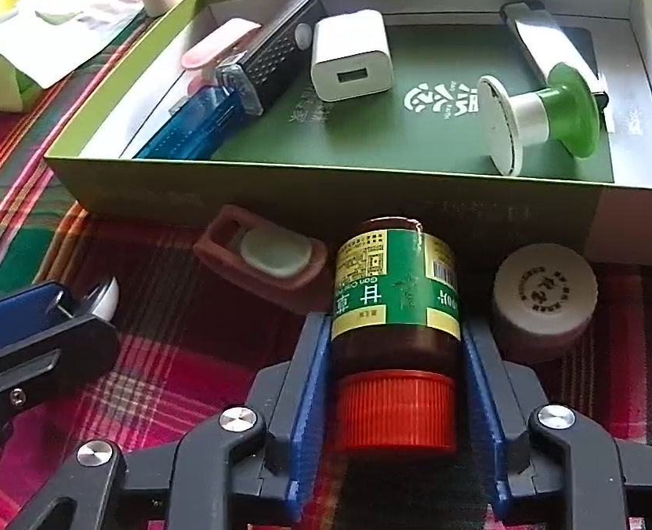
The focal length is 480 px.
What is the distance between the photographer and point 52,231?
0.678 ft

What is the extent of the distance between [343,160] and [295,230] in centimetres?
3.9

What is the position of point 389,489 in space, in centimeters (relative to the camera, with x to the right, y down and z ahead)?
(1.4, 5.7, 11.2)

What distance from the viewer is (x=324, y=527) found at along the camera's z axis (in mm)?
111

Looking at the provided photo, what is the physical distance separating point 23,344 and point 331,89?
15.1cm

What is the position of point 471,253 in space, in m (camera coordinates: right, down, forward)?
(0.043, -0.003, 0.138)

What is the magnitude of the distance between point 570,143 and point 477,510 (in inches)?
4.48

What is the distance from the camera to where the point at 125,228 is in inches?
7.52

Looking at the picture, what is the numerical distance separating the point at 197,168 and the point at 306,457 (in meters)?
0.09

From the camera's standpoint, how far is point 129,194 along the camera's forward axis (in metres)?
0.17

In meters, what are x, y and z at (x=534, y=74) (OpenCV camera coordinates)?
(0.086, -0.078, 0.175)

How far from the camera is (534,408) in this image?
0.08 metres

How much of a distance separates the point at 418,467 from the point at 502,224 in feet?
0.22

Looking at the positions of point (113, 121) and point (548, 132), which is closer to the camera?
point (548, 132)

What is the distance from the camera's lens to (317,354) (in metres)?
0.10

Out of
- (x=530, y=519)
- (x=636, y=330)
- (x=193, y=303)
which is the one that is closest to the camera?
(x=530, y=519)

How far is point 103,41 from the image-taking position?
31.4 centimetres

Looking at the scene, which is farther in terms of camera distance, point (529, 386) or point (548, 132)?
point (548, 132)

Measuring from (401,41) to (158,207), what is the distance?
0.445ft

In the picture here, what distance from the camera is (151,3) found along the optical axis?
314 millimetres

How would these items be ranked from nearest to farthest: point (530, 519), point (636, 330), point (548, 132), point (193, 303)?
point (530, 519) < point (636, 330) < point (548, 132) < point (193, 303)

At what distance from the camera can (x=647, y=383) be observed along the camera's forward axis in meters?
0.10
